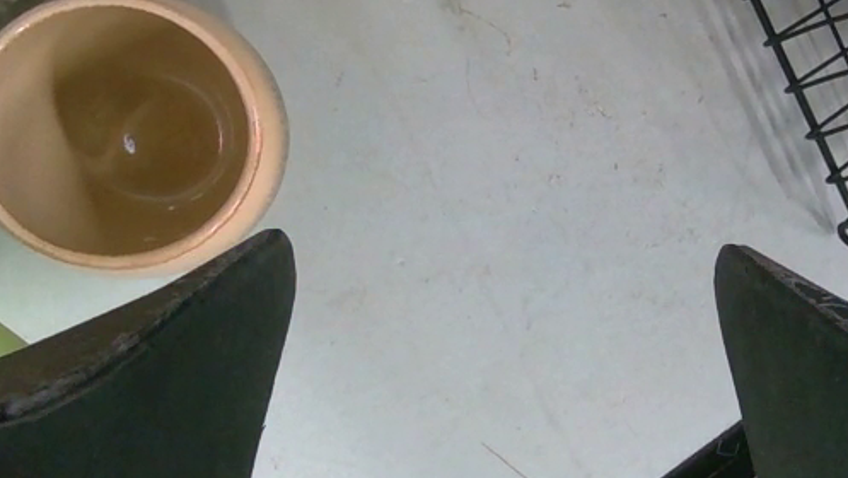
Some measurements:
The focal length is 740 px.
If the camera image were accidentally flipped horizontally twice, which side of the gripper would the tan mug at (120, 110) be on, left or right?
Left.
In the camera's view, would moving the gripper a little to the left bring it sideways nearer to the tan mug at (120, 110)?
Yes.
